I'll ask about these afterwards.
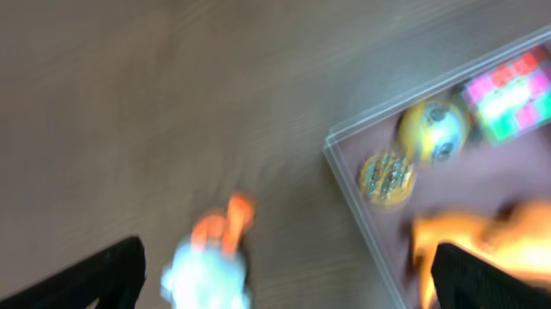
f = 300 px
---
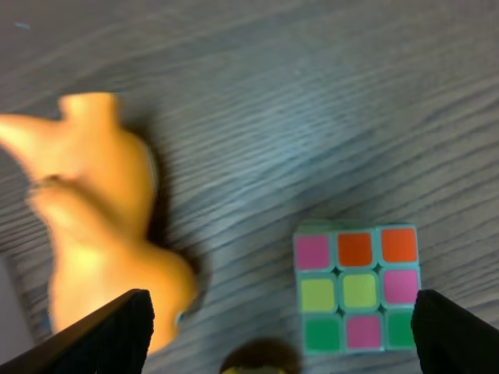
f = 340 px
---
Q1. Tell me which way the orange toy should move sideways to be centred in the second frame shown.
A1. Right

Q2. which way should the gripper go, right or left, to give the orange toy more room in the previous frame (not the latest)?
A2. Left

